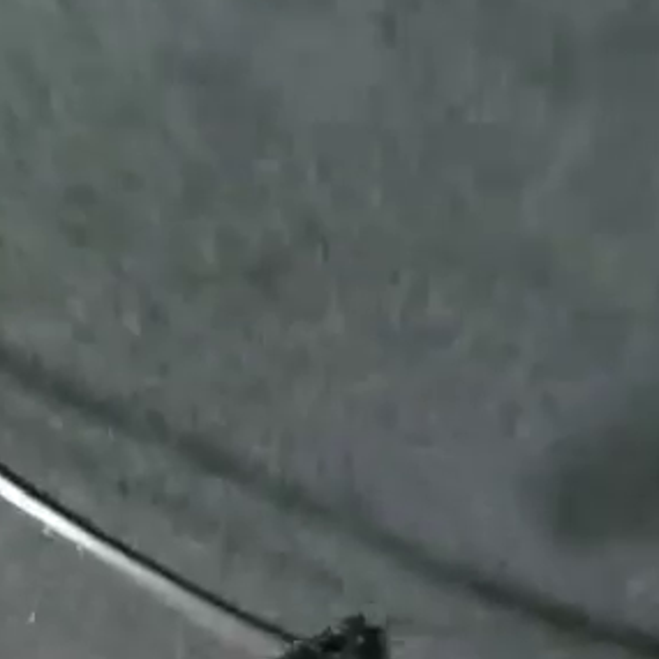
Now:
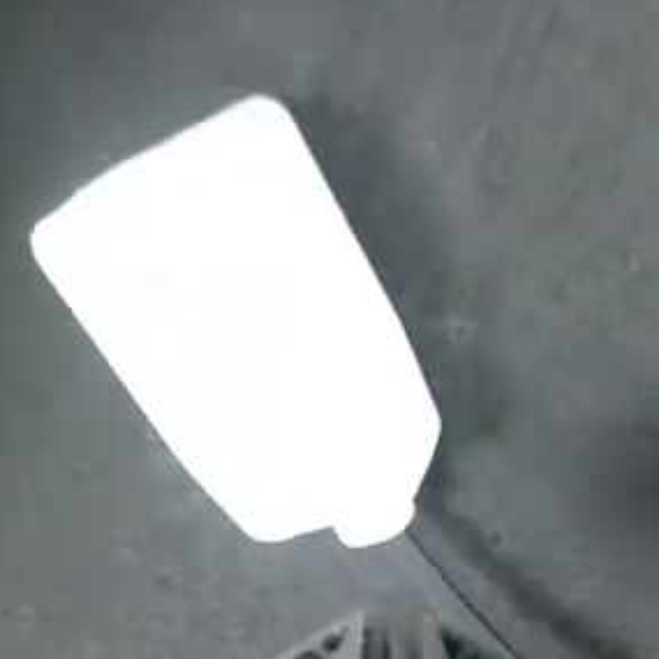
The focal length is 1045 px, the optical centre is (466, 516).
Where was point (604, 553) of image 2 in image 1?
[111, 369]
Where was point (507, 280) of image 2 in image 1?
out of view
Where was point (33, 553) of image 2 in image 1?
out of view
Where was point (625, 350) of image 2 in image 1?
out of view
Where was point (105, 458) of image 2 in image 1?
out of view
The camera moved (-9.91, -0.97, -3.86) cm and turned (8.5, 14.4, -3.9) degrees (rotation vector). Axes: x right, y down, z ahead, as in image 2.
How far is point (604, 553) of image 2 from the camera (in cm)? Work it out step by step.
Same point in image 1: (111, 369)
Lens distortion: small
Without the rotation = (111, 369) rotated by (-8.5, -14.4, 3.9) degrees = (-203, 481)
Parallax in x = -203 - 604 = -807 px
Pixels from centre = -203 - 466 = -669 px
Depth = (focal length · move right - pixels from centre · move ahead) / parallax = (1045 · (-9.91) - (-669) · (-3.86)) / (-807) = (-10355.95 - 2582.34) / (-807) = -12938.29 / (-807) = 16.0 cm
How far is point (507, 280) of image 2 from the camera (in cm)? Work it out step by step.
Same point in image 1: out of view, so can't triangulate
Depth ≈ 13.7 cm
